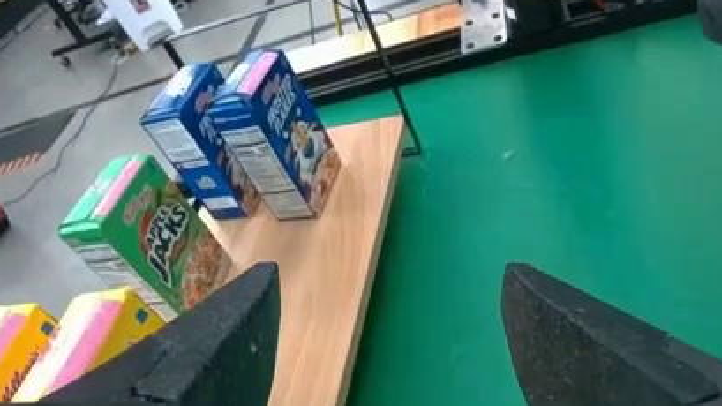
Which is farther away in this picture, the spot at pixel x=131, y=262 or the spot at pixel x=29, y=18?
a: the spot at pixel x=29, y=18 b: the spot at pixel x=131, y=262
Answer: a: the spot at pixel x=29, y=18
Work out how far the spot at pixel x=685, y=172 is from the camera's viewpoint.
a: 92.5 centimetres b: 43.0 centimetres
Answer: b: 43.0 centimetres
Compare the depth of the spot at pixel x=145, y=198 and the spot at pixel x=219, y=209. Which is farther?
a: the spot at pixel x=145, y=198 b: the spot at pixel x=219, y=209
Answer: b: the spot at pixel x=219, y=209
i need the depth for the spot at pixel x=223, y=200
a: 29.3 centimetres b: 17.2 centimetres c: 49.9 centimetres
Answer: c: 49.9 centimetres
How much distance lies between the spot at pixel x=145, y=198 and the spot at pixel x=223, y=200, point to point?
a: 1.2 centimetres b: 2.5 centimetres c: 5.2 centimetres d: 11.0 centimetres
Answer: d: 11.0 centimetres
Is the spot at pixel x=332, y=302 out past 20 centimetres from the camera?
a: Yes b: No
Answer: a: Yes
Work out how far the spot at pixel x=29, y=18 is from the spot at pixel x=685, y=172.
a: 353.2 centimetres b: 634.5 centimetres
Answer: b: 634.5 centimetres
